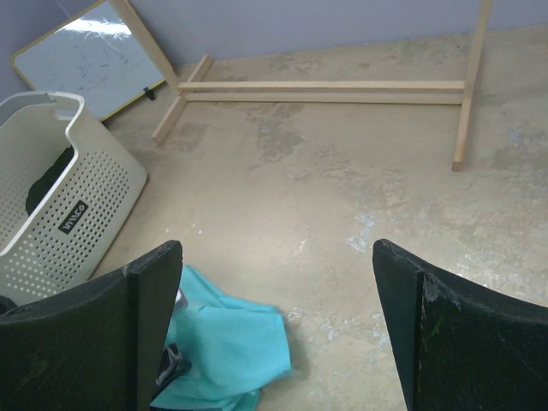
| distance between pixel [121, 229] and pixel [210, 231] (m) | 0.201 |
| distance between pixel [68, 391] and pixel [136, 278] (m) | 0.035 |
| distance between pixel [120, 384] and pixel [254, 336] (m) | 0.348 |
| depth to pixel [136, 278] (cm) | 10.1 |
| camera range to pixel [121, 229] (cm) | 64.9 |
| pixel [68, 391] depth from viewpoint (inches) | 2.8 |
